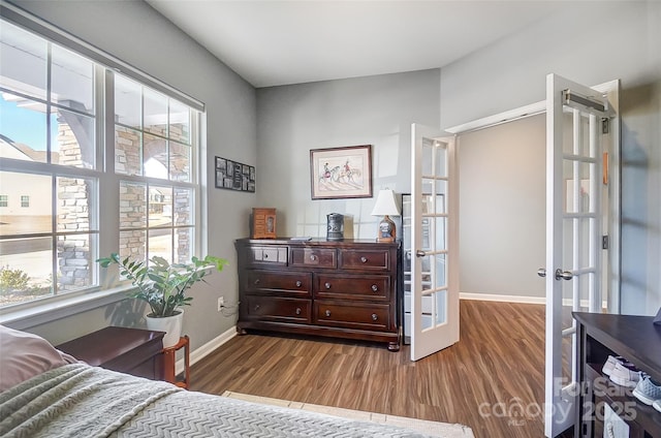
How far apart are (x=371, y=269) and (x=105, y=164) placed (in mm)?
2102

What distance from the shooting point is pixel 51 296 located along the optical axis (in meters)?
1.52

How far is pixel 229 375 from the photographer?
7.18 ft

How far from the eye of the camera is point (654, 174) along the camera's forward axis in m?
1.53

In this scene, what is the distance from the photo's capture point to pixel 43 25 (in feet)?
4.69

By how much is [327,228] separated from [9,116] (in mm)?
2324

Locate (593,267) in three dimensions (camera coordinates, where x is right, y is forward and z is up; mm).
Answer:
(1529, 1659, -279)

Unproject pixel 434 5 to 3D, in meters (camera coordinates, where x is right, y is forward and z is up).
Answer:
(0.73, 2.02, 1.51)

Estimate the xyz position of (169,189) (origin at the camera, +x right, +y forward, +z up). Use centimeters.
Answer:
(-130, 231, 24)

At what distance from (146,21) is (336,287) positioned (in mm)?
2523

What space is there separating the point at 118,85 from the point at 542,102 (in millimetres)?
2953

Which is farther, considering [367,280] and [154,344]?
[367,280]

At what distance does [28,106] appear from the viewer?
56.4 inches

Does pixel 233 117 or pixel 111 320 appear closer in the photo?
pixel 111 320

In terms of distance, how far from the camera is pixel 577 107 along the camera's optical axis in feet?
5.13

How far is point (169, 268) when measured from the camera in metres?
1.93

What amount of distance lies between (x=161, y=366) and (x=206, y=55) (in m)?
2.50

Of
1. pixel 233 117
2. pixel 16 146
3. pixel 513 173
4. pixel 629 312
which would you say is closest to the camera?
pixel 16 146

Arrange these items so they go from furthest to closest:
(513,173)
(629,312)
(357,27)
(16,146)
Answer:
(513,173), (357,27), (629,312), (16,146)

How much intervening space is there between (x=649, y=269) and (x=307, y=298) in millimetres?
2364

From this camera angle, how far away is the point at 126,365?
1.38 m

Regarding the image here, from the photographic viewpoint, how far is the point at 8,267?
4.49ft

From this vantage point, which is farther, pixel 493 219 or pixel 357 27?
pixel 493 219
